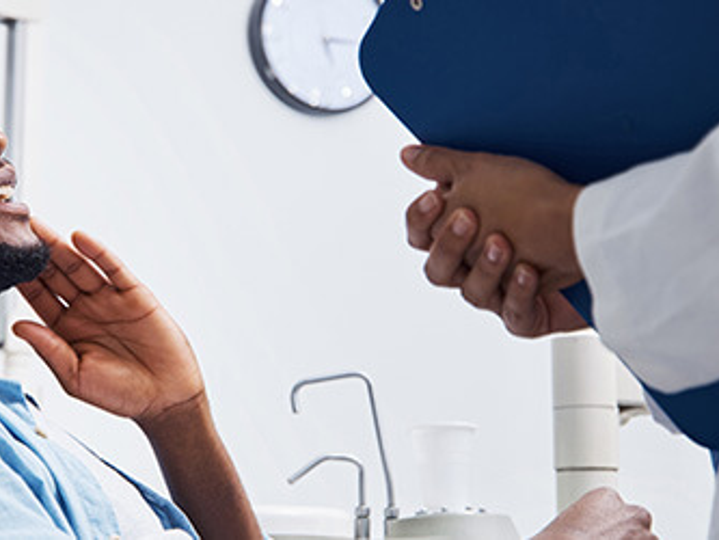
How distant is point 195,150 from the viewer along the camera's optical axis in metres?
2.60

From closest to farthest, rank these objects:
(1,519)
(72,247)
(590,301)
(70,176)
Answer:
(590,301), (1,519), (72,247), (70,176)

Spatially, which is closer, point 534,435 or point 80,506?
point 80,506

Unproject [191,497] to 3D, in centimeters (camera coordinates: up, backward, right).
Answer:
(-22, -147, -17)

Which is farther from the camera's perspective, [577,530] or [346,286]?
[346,286]

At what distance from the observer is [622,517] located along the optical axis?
1.24 meters

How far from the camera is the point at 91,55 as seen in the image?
2.49 meters

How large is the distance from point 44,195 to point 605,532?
4.60 ft

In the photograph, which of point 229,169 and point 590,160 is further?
point 229,169

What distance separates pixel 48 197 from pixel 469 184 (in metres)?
1.60

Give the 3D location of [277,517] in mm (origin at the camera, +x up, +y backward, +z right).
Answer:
(-334, -2029, -111)

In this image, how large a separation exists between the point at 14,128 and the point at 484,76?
4.84ft

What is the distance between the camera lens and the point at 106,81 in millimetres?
2504

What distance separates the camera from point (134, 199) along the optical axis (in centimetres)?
251

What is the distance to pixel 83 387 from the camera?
1.45 metres

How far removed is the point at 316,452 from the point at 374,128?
623 mm

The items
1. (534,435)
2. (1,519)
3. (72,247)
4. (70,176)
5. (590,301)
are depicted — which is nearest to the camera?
(590,301)

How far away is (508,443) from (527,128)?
6.67ft

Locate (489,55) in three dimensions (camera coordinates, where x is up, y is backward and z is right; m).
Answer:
(0.13, -0.88, 0.08)

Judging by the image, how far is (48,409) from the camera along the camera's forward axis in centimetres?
234

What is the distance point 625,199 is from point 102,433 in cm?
173

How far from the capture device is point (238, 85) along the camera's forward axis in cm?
267

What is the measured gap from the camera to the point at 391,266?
9.25 feet
